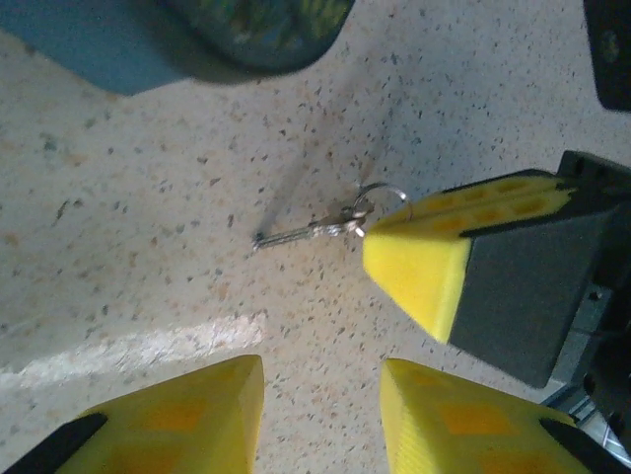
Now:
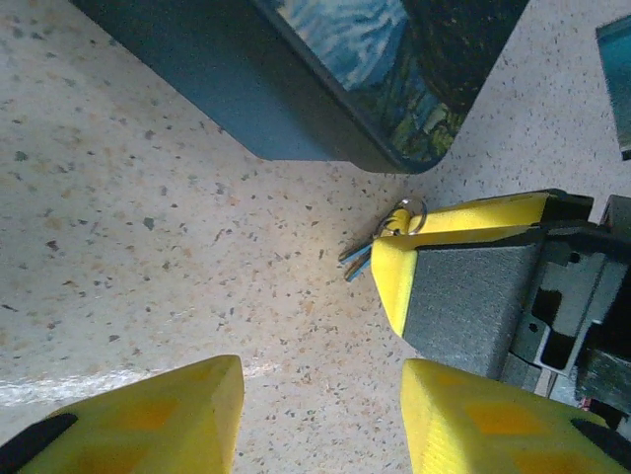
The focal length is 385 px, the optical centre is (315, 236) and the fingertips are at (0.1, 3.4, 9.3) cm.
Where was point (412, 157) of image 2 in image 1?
[261, 40]
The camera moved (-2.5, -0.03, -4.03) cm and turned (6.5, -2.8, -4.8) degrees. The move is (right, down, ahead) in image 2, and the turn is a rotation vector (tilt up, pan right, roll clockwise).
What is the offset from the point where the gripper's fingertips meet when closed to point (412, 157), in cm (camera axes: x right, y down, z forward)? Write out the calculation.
Same point in image 1: (261, 40)
Lens distortion: small
Corrected for the turn = (261, 40) rotated by (-6.5, 2.8, 4.8) degrees = (296, 90)
Parallax in x = 296 - 412 = -116 px
Pixels from centre = 296 - 315 = -19 px
Depth = (focal length * move right - pixels from centre * move ahead) / parallax = (385 * (-2.5) - (-19) * (-4.03)) / (-116) = (-962.5 - 76.57) / (-116) = -1039.07 / (-116) = 9.0 cm
Right of the camera = (x - centre x) * depth / focal length = (412 - 315) * 9.0 / 385 = 2.3 cm
Down from the camera = (y - centre y) * depth / focal length = (157 - 236) * 9.0 / 385 = -1.8 cm
Offset = (right, down, depth) - fingertips = (2.3, -1.8, 9.0) - (0.1, 3.4, 9.3) = (2.2, -5.2, -0.3) cm
Between the fingers? no
